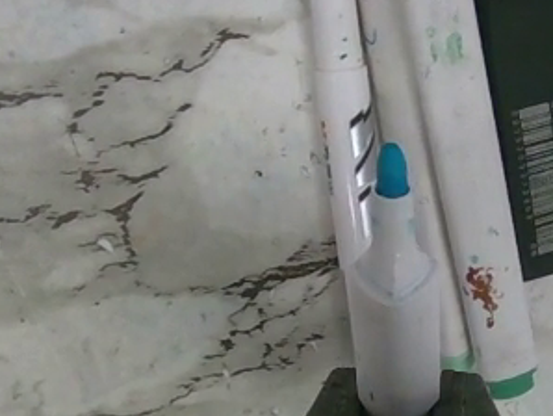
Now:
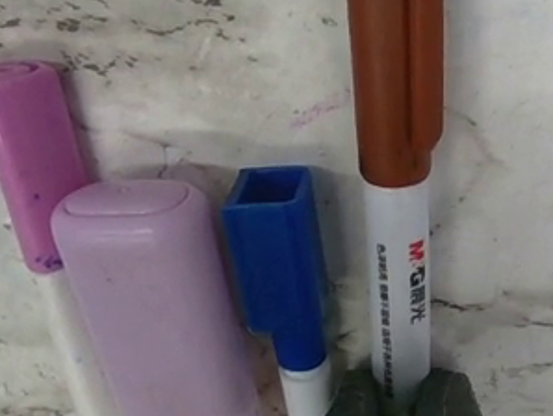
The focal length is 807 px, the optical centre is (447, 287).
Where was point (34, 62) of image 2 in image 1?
out of view
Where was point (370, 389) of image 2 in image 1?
on the gripper
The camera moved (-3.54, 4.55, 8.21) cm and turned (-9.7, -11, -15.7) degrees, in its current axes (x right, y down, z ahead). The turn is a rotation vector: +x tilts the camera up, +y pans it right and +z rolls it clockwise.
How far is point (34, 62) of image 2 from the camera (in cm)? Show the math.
Same point in image 1: out of view, so can't triangulate
Depth ≈ 11.9 cm
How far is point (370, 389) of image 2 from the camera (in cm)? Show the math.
Same point in image 1: it moves with the camera, so can't triangulate
Depth ≈ 13.1 cm
